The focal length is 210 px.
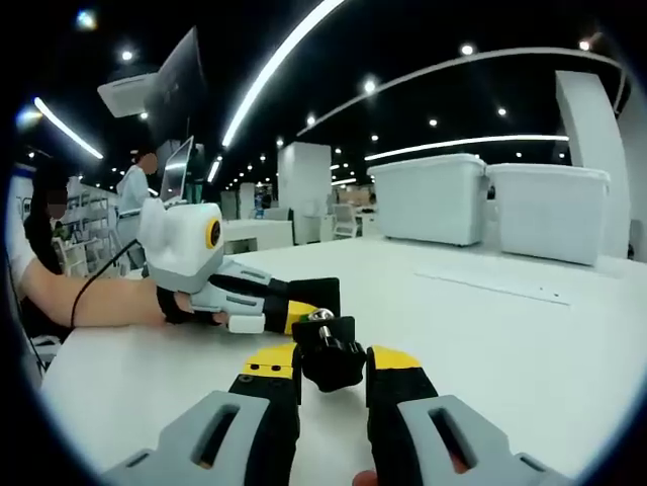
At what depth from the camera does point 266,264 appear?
47.3 cm

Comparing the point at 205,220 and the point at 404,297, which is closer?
the point at 205,220

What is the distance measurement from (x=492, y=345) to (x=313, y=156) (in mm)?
4855

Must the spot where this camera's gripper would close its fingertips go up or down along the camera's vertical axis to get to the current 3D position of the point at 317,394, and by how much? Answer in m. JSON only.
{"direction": "down", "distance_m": 0.048}

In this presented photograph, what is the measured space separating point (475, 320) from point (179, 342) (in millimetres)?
317

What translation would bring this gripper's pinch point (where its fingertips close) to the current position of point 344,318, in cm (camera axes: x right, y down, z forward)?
(-0.5, 0.0, 2.3)

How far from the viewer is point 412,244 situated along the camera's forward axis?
65.4 centimetres

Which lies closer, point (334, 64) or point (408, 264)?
point (408, 264)

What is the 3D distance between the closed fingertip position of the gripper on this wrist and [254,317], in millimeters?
85

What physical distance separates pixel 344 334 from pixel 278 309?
0.06 meters

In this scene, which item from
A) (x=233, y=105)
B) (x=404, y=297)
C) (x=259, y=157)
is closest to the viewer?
(x=404, y=297)

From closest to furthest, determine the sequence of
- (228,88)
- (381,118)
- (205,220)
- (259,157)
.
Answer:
(205,220) → (228,88) → (381,118) → (259,157)

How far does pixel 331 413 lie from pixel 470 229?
628 millimetres

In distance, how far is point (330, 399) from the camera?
11.4 cm

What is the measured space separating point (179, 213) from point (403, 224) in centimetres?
69.7

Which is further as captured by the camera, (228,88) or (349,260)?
(228,88)

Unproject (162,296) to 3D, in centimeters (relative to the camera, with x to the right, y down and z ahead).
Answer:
(-16.0, 4.9, 14.4)

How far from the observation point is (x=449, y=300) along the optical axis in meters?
0.25

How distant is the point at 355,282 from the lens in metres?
0.34

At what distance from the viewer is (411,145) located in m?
4.31

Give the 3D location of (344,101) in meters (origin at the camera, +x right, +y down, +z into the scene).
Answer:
(0.161, -2.529, 3.223)

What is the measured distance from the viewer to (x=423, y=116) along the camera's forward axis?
3554mm

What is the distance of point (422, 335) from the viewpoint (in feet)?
0.59

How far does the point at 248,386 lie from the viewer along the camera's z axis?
0.202 ft

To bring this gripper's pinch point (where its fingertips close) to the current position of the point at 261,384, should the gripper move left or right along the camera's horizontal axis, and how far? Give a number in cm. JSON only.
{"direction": "left", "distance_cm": 3.9}

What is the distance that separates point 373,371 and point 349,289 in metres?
0.24

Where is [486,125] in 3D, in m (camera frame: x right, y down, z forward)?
(3.156, -2.454, 3.095)
